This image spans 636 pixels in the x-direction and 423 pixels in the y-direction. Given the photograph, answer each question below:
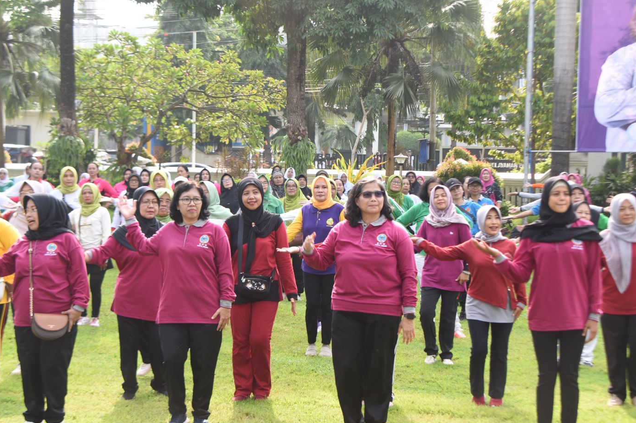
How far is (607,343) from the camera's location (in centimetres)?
670

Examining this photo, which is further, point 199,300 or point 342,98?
point 342,98

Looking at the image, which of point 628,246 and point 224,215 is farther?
point 224,215

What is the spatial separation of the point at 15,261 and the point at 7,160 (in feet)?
86.7

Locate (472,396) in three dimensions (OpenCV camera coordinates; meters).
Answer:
(1.46, 1.75, 6.96)

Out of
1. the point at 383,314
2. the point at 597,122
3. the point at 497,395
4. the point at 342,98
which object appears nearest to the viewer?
the point at 383,314

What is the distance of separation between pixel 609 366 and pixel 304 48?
12.9m

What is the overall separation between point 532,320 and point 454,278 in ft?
8.59

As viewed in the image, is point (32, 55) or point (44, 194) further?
point (32, 55)

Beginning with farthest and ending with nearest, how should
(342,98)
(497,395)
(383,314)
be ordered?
(342,98), (497,395), (383,314)

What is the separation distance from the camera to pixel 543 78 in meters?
22.6

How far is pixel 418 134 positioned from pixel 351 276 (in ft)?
201

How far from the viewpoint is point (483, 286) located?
6667 millimetres

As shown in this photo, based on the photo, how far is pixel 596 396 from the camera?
7023 mm

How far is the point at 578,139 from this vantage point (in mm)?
17018

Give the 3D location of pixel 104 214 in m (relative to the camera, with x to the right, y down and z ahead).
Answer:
(-2.71, 0.04, 9.38)

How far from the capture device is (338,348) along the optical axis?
5687 mm

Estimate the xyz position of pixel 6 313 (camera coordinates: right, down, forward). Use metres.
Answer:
(-3.01, 0.98, 7.15)

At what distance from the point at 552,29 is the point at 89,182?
54.5 feet

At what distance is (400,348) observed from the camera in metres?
9.21

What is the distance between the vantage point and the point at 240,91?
23.0m

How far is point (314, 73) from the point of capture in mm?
24267

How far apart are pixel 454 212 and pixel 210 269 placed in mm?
3095
